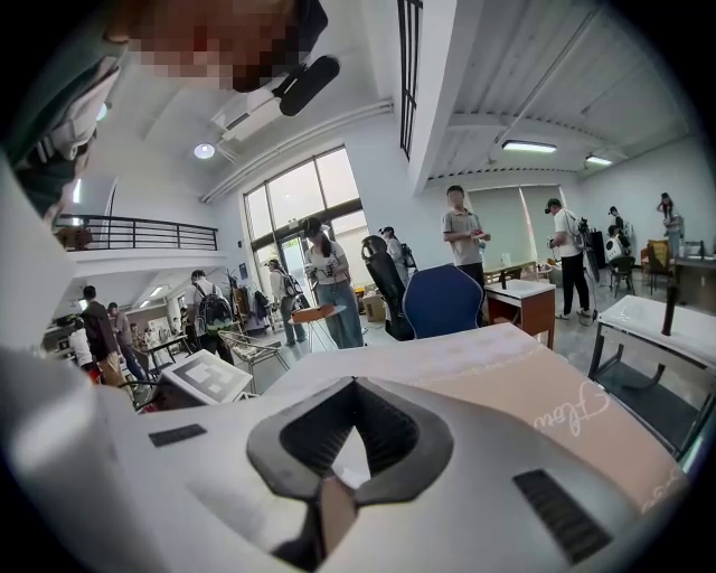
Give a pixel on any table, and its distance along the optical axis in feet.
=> (505, 370), 0.7 feet
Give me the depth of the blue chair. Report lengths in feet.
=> 2.9 feet
